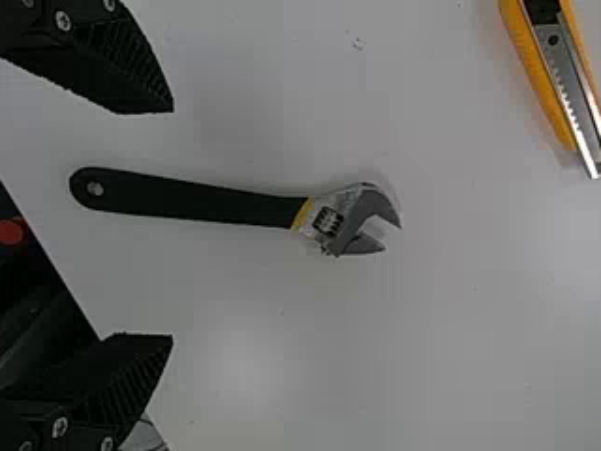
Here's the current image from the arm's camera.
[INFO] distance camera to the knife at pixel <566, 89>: 225 mm
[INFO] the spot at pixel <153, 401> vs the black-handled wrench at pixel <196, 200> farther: the spot at pixel <153, 401>
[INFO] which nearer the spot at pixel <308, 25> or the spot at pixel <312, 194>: the spot at pixel <308, 25>
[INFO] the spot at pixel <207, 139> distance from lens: 235 mm
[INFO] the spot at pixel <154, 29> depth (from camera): 212 mm
